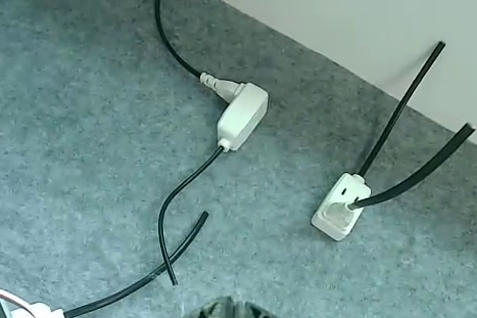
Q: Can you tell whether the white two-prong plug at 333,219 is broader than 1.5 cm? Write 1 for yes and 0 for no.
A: 1
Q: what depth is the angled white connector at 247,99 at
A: The depth is 35.8 cm.
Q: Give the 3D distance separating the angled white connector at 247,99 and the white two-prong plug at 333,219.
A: ~11.4 cm
